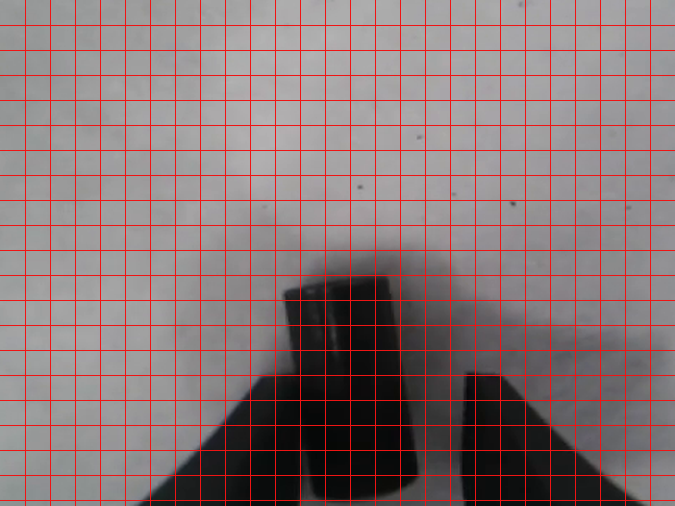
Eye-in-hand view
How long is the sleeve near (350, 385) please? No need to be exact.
3 cm
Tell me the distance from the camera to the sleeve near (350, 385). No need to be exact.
11 cm
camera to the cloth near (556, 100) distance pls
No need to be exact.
13 cm
